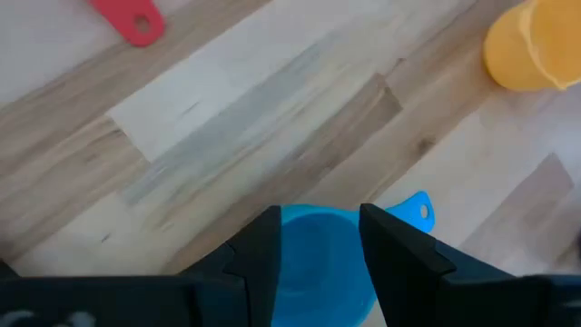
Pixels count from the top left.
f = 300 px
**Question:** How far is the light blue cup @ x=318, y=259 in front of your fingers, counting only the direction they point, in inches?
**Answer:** 3.1 in ahead.

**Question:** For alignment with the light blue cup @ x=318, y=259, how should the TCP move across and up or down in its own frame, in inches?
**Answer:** Shift 0.3 in to the right and 3.1 in down.

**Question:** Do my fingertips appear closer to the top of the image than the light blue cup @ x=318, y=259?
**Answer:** Yes.

